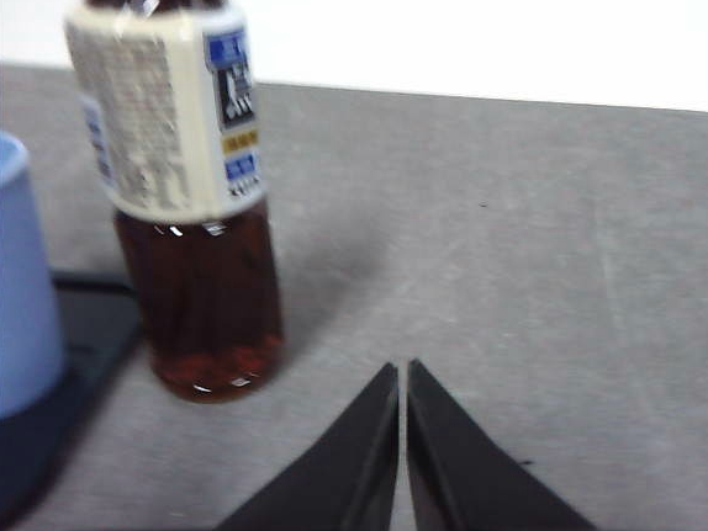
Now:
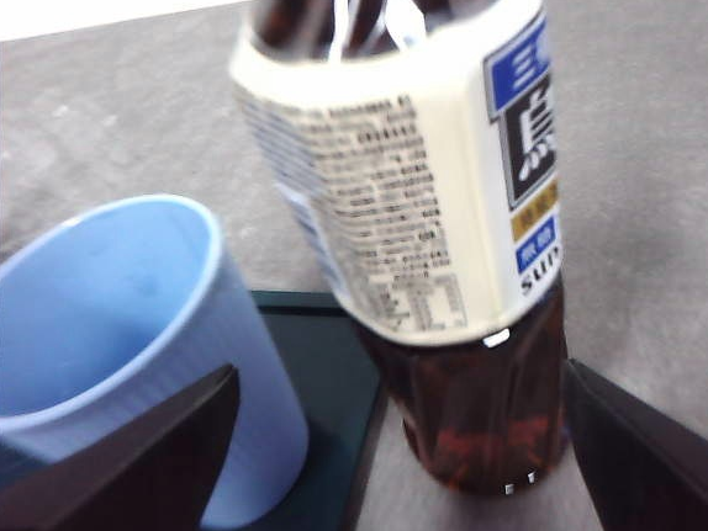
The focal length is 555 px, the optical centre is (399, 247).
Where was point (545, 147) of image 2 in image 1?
[246, 106]
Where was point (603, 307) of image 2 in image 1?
[323, 297]
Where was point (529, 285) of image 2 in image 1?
[235, 194]
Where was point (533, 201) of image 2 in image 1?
[237, 136]
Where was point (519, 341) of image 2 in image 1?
[230, 239]
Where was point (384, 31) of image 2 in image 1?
[160, 20]
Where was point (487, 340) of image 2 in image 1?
[206, 226]
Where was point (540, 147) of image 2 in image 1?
[242, 104]
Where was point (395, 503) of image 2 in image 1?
[129, 408]
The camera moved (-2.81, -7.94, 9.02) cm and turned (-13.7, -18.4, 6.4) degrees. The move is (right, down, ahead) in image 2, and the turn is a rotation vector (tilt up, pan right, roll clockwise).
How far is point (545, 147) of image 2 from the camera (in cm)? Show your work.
Same point in image 1: (246, 106)
Lens distortion: small
Without the rotation = (246, 106) rotated by (13.7, 18.4, -6.4) degrees = (400, -29)
Disparity in y = -29 - 147 = -176 px
Pixels from centre = -29 - 247 = -276 px
Depth = (focal length * move down - pixels from centre * move ahead) / disparity = (555 * (-7.94) - (-276) * 9.02) / (-176) = (-4406.7 - (-2489.52)) / (-176) = -1917.18 / (-176) = 10.9 cm
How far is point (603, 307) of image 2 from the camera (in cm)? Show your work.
Same point in image 1: (323, 297)
Lens distortion: small
Without the rotation = (323, 297) rotated by (13.7, 18.4, -6.4) degrees = (502, 161)
Disparity in y = 161 - 307 = -146 px
Pixels from centre = 161 - 247 = -86 px
Depth = (focal length * move down - pixels from centre * move ahead) / disparity = (555 * (-7.94) - (-86) * 9.02) / (-146) = (-4406.7 - (-775.72)) / (-146) = -3630.98 / (-146) = 24.9 cm
